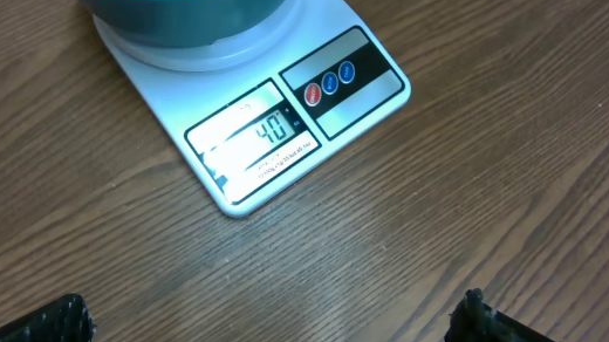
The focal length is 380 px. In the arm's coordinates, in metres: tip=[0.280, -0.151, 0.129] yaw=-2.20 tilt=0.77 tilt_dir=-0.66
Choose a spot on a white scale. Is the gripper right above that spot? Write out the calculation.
White scale: pixel (264, 98)
Spot straight below the gripper: (268, 311)
Error right in the image ≈ -0.006 m
Error up in the image ≈ 0.128 m
Image right, in the arm's axes = (cos(yaw), sin(yaw)) = (cos(-2.20), sin(-2.20)) = (-0.589, -0.808)
Image up, in the arm's axes = (-sin(yaw), cos(yaw)) = (0.808, -0.589)
Move = error right × image right + error up × image up = -0.006 × (-0.589, -0.808) + 0.128 × (0.808, -0.589) = (0.107, -0.071) m
Target = tip + move = (0.280, -0.151) + (0.107, -0.071) = (0.387, -0.222) m
Length of the move = √(0.107² + (-0.071)²) = 0.128 m
Lined up (within 0.02 m)? 0.128 ≥ 0.02, so no
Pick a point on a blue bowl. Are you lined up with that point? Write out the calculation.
Blue bowl: pixel (172, 19)
Spot straight below the gripper: (268, 311)
Error right in the image ≈ -0.049 m
Error up in the image ≈ 0.134 m
Image right, in the arm's axes = (cos(yaw), sin(yaw)) = (cos(-2.20), sin(-2.20)) = (-0.589, -0.808)
Image up, in the arm's axes = (-sin(yaw), cos(yaw)) = (0.808, -0.589)
Move = error right × image right + error up × image up = -0.049 × (-0.589, -0.808) + 0.134 × (0.808, -0.589) = (0.137, -0.039) m
Target = tip + move = (0.280, -0.151) + (0.137, -0.039) = (0.417, -0.190) m
Length of the move = √(0.137² + (-0.039)²) = 0.142 m
Lined up (within 0.02 m)? 0.142 ≥ 0.02, so no
